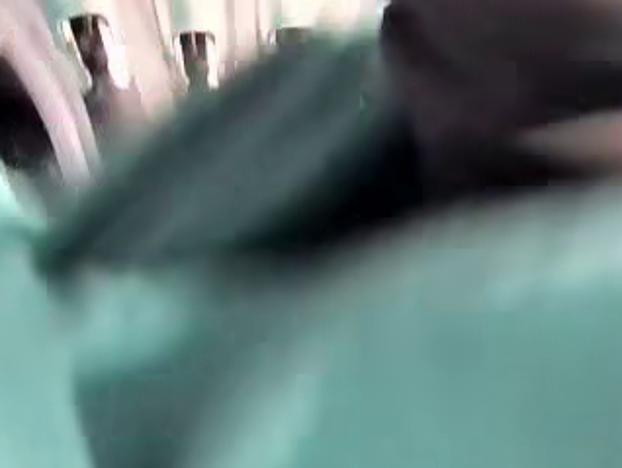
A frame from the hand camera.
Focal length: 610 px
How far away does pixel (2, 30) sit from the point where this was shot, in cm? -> 27.3 cm
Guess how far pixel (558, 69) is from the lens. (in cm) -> 6.5 cm
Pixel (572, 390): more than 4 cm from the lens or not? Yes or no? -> Yes
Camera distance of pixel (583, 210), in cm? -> 7.6 cm
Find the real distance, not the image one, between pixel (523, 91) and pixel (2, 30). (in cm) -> 27.7 cm
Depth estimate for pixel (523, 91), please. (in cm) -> 7.2 cm
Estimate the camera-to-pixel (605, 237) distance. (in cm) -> 7.3 cm
